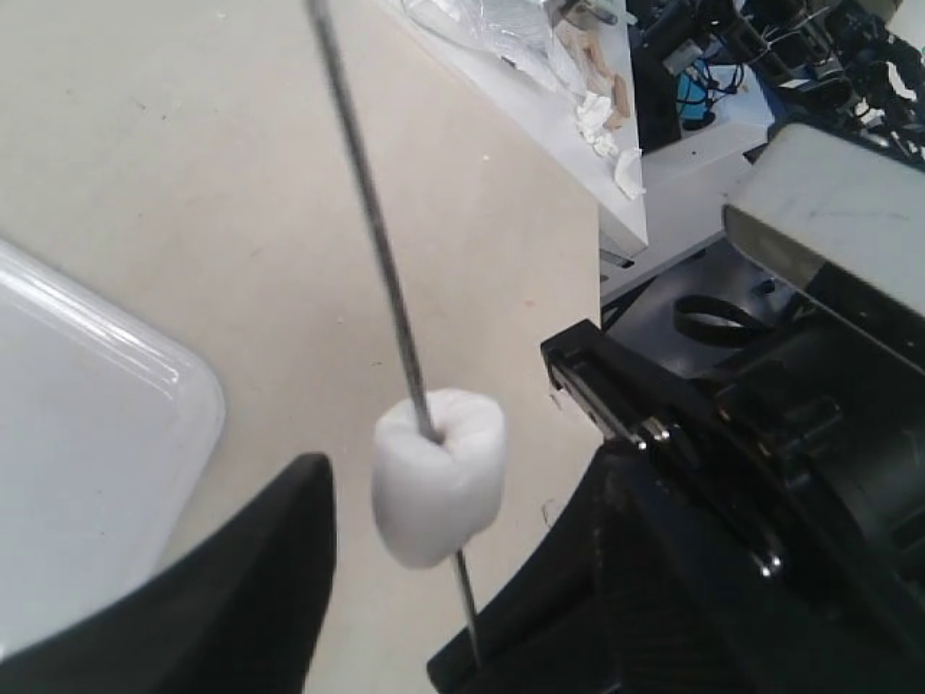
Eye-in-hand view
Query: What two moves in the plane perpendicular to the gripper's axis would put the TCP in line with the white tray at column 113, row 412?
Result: 14.4 centimetres to the left, then 6.9 centimetres down
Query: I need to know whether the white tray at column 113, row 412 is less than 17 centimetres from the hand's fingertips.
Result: no
